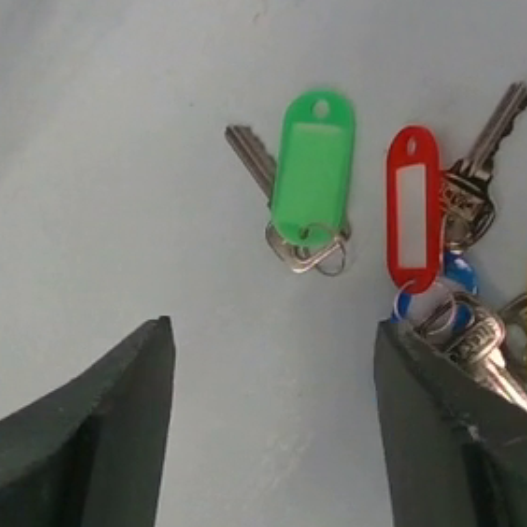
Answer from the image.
To slide the red-tagged key at (413, 156) toward the green-tagged key at (318, 122), which way do I push it, right or left, from the camera's view?
Left
Would the left-right distance between the green-tagged key at (318, 122) and the red-tagged key at (413, 156) start shrinking if the green-tagged key at (318, 122) rolled toward the right of the picture?
Yes
